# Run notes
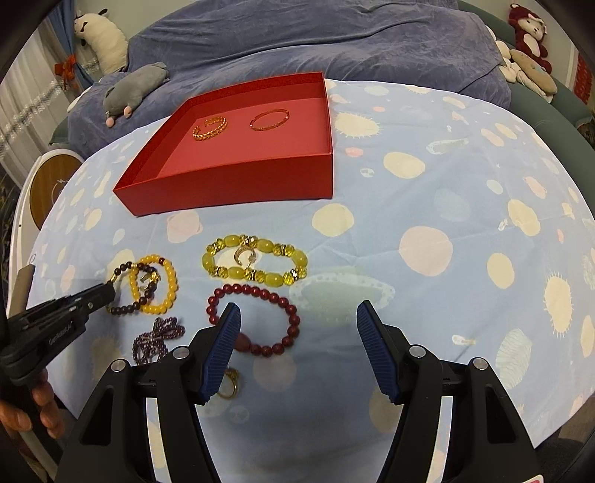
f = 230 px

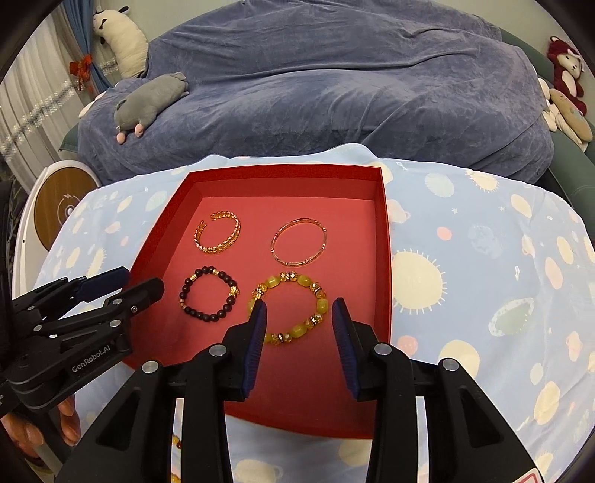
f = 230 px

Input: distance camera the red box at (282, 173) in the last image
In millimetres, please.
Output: 253
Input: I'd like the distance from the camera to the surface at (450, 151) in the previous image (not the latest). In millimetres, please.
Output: 219
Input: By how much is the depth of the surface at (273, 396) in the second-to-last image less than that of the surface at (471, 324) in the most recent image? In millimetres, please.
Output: 37
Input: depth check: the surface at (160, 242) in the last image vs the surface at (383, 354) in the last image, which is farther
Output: surface at (160, 242) in the last image
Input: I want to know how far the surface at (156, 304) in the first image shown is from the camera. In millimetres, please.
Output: 171
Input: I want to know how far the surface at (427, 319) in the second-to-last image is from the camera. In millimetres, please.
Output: 136
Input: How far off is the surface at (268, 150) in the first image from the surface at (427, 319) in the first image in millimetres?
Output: 239
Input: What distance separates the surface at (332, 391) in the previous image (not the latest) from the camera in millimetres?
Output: 124
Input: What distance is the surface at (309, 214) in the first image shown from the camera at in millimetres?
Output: 196
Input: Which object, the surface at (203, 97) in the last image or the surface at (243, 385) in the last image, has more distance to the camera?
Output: surface at (203, 97) in the last image
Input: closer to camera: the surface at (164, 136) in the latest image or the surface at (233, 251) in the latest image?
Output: surface at (233, 251) in the latest image
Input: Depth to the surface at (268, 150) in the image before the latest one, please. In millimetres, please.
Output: 254
